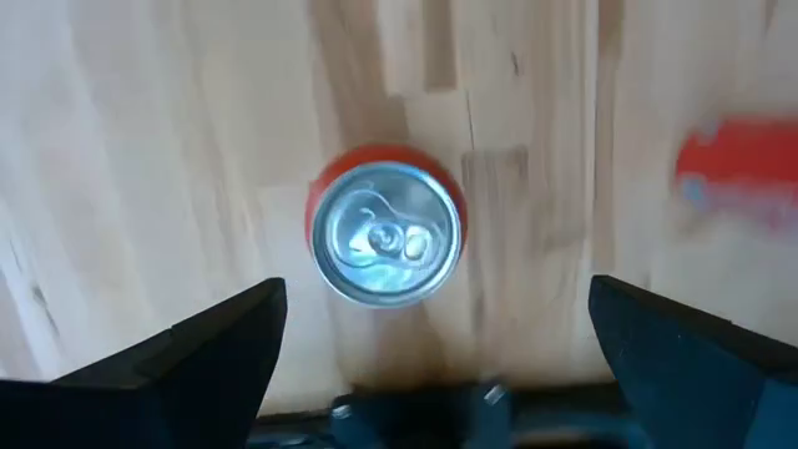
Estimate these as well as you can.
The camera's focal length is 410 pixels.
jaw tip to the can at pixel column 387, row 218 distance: 5 centimeters
